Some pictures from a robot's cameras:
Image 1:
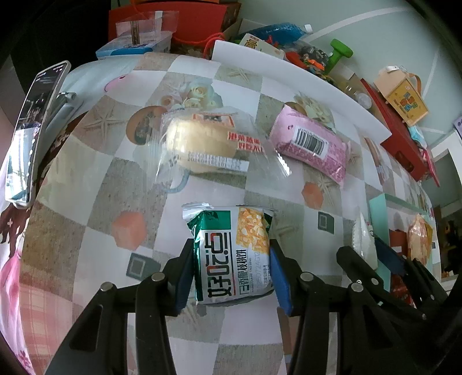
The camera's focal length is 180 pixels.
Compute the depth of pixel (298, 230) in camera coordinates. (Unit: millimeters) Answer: Pixel (298, 230) sits about 155 mm away.
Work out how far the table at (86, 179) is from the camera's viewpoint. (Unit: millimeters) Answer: Around 116 mm.
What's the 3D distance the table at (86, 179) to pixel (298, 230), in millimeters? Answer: Best guess: 197 mm.
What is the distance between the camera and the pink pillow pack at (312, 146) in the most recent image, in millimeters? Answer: 156 mm, roughly.
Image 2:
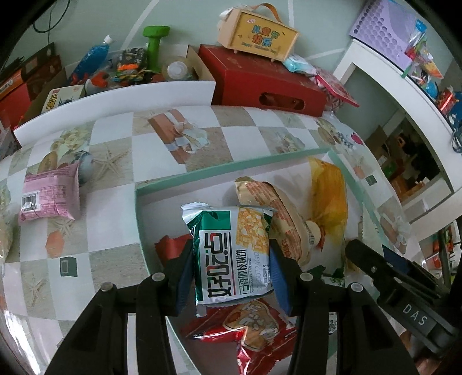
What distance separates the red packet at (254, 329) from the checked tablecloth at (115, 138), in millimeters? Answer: Straight line: 250 mm.
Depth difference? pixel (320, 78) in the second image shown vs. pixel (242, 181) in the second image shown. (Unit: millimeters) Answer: It's 255 mm deeper.
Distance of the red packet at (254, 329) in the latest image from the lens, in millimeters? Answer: Maybe 96 mm.
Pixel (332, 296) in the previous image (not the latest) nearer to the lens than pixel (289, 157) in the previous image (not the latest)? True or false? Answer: True
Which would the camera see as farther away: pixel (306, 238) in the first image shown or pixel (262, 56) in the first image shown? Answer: That would be pixel (262, 56) in the first image shown.
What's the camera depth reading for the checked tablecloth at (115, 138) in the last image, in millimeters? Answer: It's 184 mm away.
